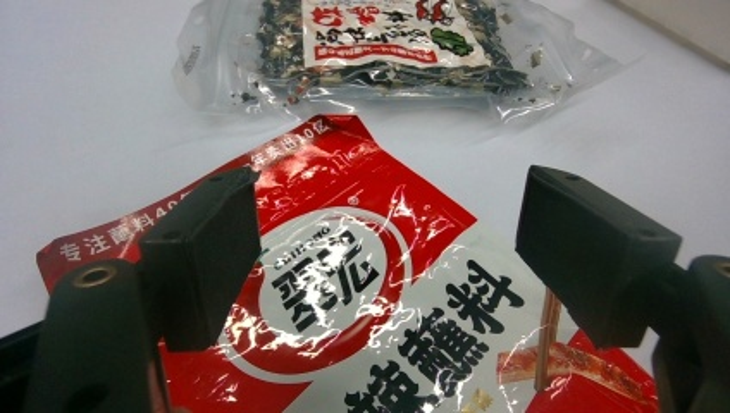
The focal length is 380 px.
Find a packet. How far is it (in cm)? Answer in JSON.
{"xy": [295, 57], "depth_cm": 22.6}
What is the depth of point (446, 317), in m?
0.147
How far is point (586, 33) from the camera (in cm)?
31.7
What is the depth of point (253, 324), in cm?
13.8
